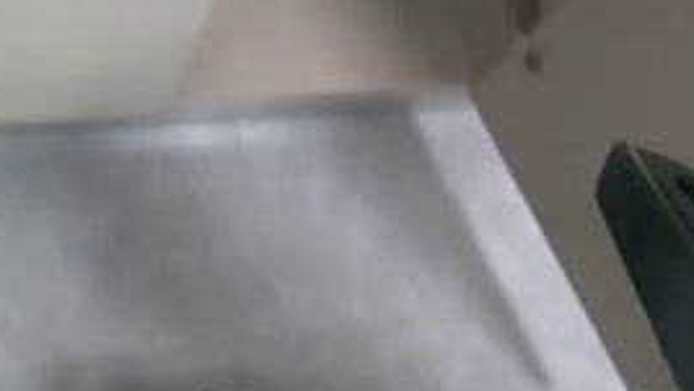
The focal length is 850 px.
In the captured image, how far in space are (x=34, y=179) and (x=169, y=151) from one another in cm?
15.1

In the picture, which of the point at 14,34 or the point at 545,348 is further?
the point at 545,348

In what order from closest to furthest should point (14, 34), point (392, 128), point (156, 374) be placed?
point (14, 34) → point (156, 374) → point (392, 128)

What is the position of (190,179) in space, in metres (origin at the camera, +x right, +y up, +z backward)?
(-0.174, 0.017, -0.912)

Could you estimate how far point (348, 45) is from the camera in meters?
0.916

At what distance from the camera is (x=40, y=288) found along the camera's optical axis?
31.69 inches

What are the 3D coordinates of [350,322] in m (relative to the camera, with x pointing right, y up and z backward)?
(0.001, -0.139, -0.931)

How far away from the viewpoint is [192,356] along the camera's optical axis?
33.21 inches

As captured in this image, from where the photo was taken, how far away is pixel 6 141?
2.746ft

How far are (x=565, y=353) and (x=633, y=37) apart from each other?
1.348ft

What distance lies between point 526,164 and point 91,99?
1.495 ft

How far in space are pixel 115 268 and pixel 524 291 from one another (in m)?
0.491

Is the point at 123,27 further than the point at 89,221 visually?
No

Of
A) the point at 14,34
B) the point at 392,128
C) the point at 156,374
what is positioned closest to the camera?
the point at 14,34

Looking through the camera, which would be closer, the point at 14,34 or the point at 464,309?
the point at 14,34

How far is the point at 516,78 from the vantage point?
906 mm

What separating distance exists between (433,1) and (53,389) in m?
0.594

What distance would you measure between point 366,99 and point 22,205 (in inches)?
16.19

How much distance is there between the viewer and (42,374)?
0.779 m

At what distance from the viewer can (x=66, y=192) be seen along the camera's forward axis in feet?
2.779

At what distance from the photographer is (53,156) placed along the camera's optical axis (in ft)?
2.802

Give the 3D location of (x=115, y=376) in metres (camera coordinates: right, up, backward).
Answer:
(-0.230, -0.179, -0.806)

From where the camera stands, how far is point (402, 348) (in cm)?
94.5
